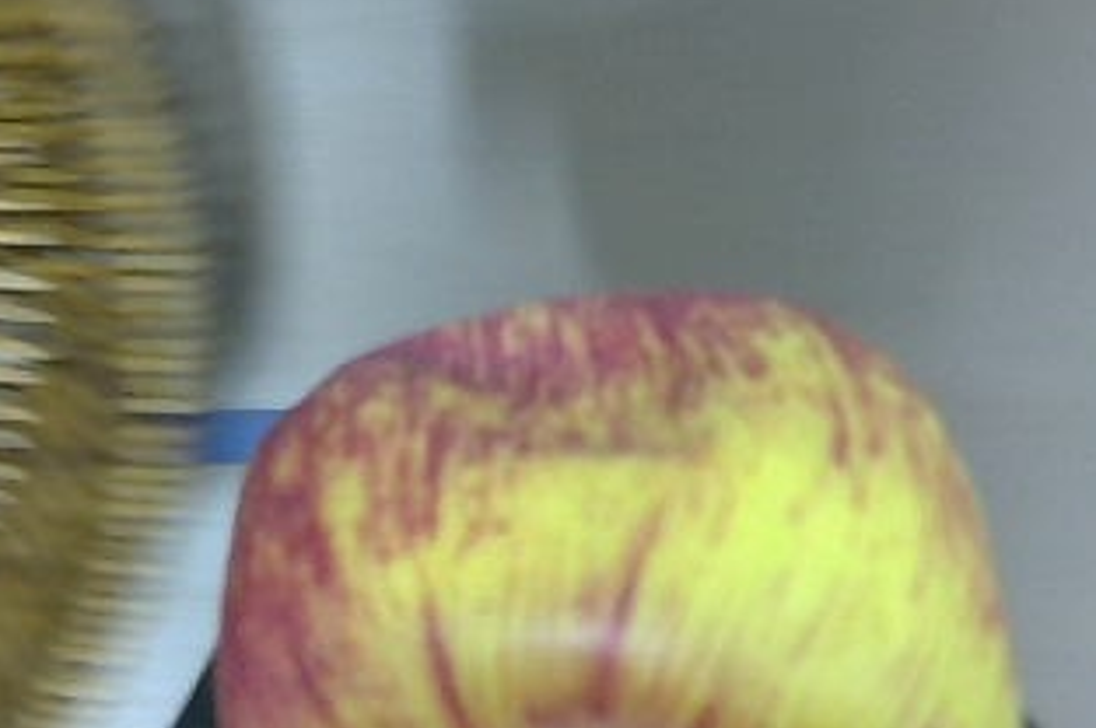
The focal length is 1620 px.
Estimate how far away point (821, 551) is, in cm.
10.6
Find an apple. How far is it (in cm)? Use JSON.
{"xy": [618, 649], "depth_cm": 10.3}
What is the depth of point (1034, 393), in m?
0.278
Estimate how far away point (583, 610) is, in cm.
10.4
